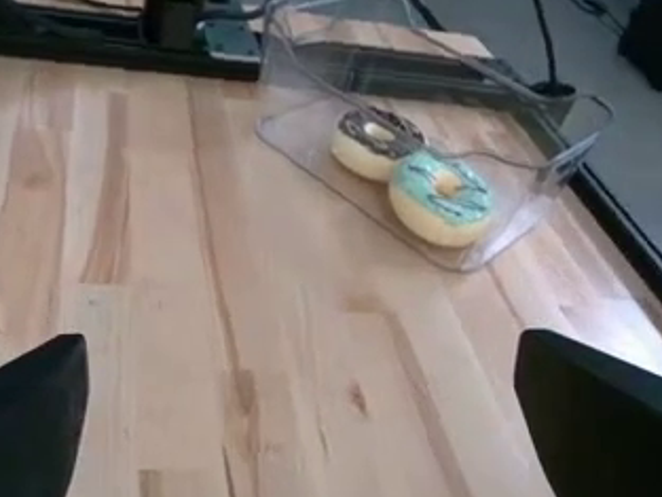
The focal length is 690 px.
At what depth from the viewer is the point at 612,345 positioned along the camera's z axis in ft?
1.669

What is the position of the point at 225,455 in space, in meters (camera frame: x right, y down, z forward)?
(-0.056, 0.108, 0.353)

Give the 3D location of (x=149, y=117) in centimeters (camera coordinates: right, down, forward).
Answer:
(-15.5, -11.1, 57.1)

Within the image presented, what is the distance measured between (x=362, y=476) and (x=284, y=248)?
0.180m

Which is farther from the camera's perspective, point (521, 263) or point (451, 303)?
point (521, 263)

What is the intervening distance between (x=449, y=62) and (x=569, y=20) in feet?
11.617

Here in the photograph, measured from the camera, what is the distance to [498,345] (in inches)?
18.72

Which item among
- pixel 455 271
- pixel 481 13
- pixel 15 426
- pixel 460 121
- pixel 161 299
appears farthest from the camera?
pixel 481 13

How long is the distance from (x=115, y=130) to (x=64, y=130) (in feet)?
0.132

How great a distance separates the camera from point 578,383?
0.307ft

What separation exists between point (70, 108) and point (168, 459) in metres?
0.333

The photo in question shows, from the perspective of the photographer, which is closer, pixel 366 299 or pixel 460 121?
pixel 366 299

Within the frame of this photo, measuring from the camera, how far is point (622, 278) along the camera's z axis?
578 mm

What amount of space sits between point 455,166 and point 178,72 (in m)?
0.271

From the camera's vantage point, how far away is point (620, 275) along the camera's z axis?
0.579m

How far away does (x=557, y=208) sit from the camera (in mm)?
634

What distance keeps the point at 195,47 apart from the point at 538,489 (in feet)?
1.551

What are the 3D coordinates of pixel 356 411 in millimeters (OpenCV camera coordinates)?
(13, 94, 399)

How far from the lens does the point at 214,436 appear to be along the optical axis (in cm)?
36.0

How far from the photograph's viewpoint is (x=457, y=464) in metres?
0.393

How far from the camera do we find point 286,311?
0.444 meters

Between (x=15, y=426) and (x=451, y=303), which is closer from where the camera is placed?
(x=15, y=426)

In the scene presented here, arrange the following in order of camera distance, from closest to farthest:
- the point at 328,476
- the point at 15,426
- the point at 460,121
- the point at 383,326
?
the point at 15,426, the point at 328,476, the point at 383,326, the point at 460,121
